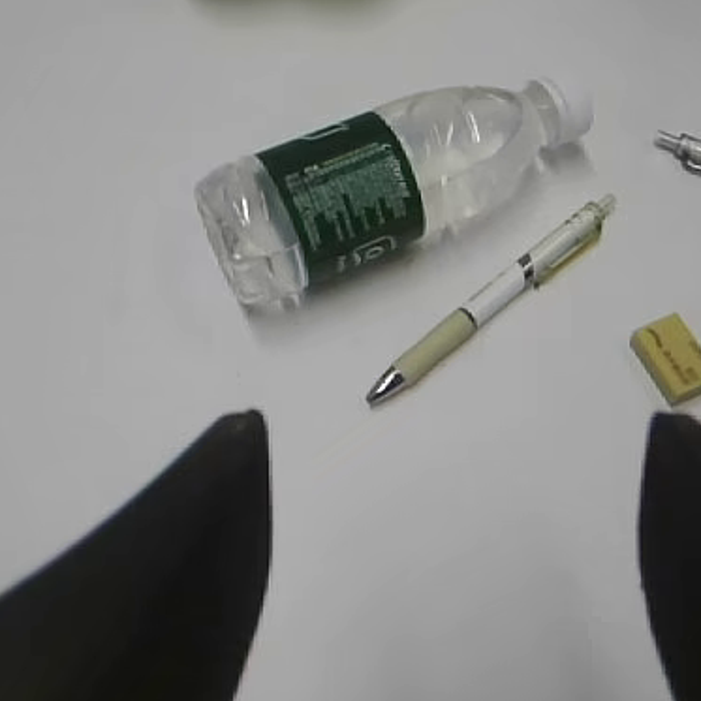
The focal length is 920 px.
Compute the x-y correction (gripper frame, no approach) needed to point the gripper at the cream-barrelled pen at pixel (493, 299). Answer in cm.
2.1 cm right; 9.2 cm down

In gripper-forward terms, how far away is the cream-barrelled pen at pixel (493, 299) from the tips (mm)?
254 mm

